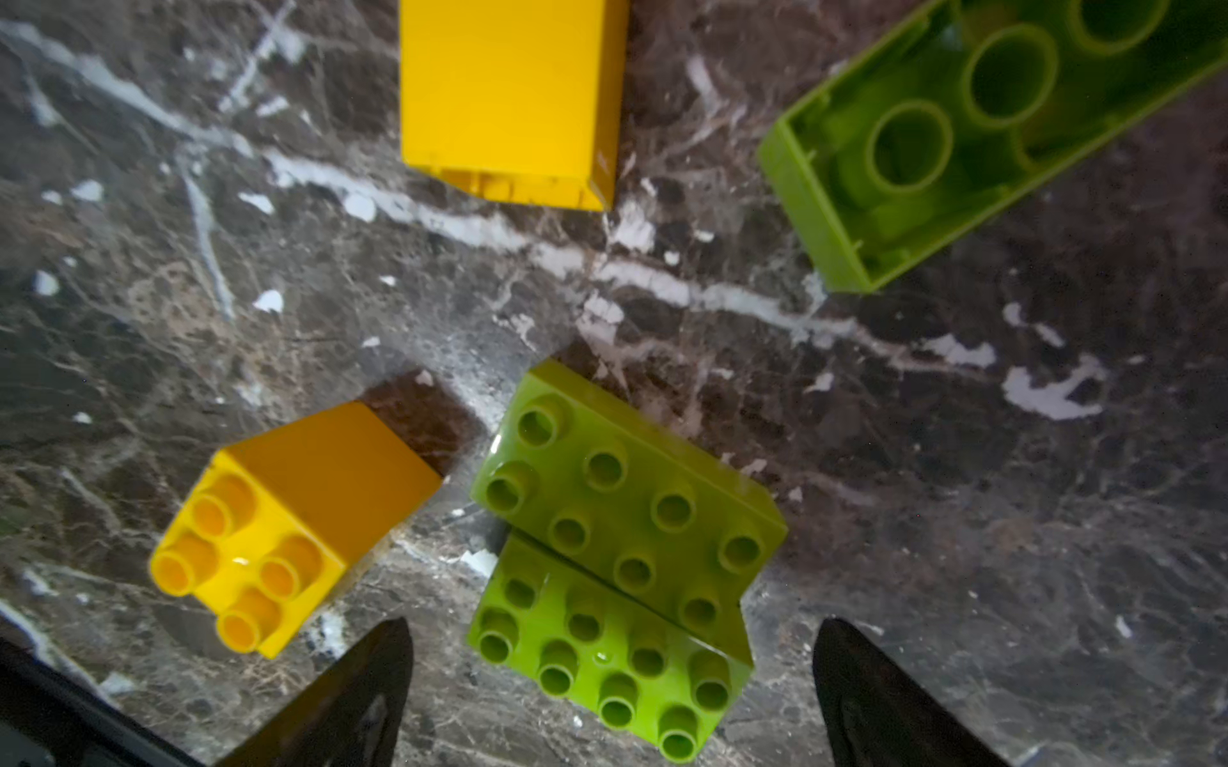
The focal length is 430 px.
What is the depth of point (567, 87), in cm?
6.6
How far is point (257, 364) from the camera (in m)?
0.118
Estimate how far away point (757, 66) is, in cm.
8.9
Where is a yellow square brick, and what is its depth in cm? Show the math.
Pixel: (280, 525)
Opposite edges: (217, 452), (345, 576)
Apparent span = √((345 − 217)² + (576 − 452)²) = 178 px
Actual span ≈ 3.2 cm
Depth = focal length × actual span ÷ apparent span = 430 × 3.2 ÷ 178 = 7.7 cm
